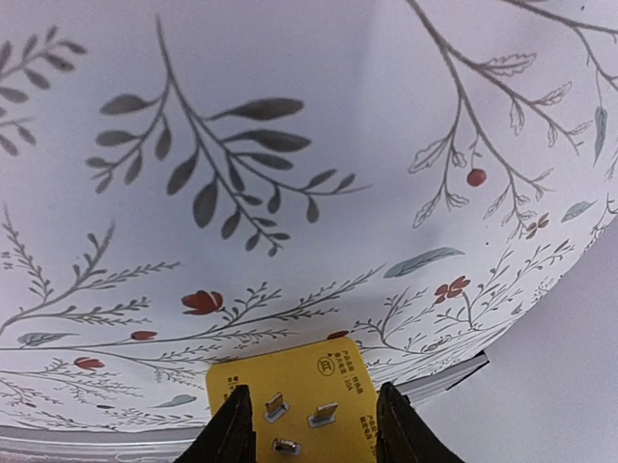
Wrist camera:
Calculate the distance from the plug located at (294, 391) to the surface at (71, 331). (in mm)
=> Around 77 mm.
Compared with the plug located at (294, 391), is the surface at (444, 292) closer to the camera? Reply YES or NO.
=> NO.
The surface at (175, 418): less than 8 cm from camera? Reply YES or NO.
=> NO.
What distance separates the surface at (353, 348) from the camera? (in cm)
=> Looks like 12.1 cm.
